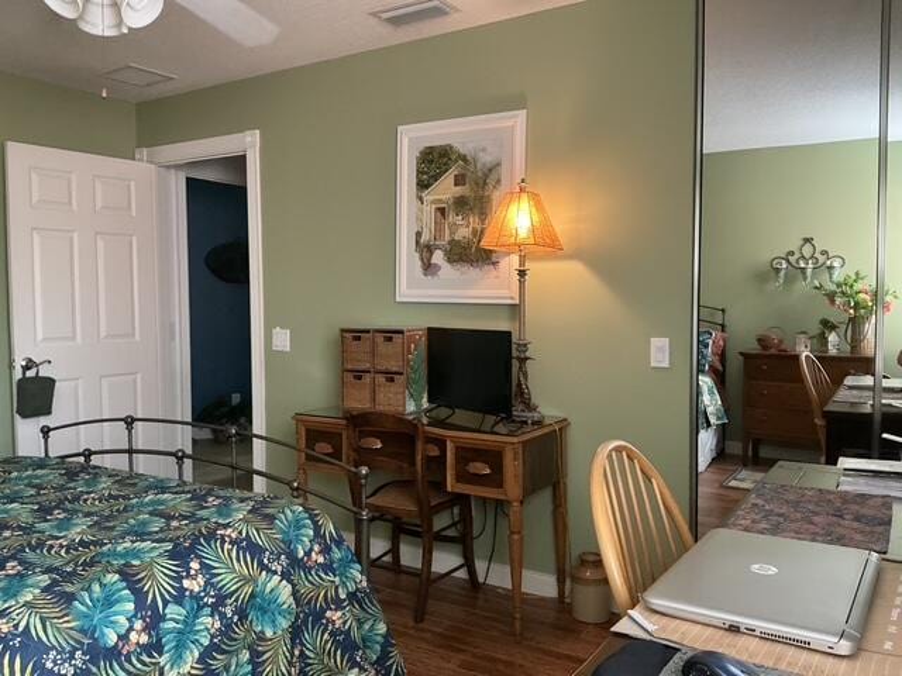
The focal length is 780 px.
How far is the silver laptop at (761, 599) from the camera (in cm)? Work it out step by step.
Endpoints: (645, 590), (861, 639)
Actual size ≈ 31.7 cm
Size in pixels = √((861 - 645)² + (639 - 590)²) = 221 px
Distance from the camera = focal length · actual size / size in pixels = 780 · 31.7 / 221 = 111.9 cm
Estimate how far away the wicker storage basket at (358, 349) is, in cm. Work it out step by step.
Endpoints: (356, 329), (356, 370)
Actual size ≈ 18.7 cm
Size in pixels = 370 - 329 = 41 px
Distance from the camera = focal length · actual size / size in pixels = 780 · 18.7 / 41 = 355.8 cm
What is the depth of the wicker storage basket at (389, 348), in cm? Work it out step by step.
Endpoints: (389, 330), (389, 372)
Actual size ≈ 18.2 cm
Size in pixels = 372 - 330 = 42 px
Distance from the camera = focal length · actual size / size in pixels = 780 · 18.2 / 42 = 338.0 cm
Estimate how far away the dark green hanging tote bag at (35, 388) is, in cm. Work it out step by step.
Endpoints: (30, 357), (23, 419)
Actual size ≈ 31.6 cm
Size in pixels = √((30 - 23)² + (419 - 357)²) = 62 px
Distance from the camera = focal length · actual size / size in pixels = 780 · 31.6 / 62 = 397.5 cm
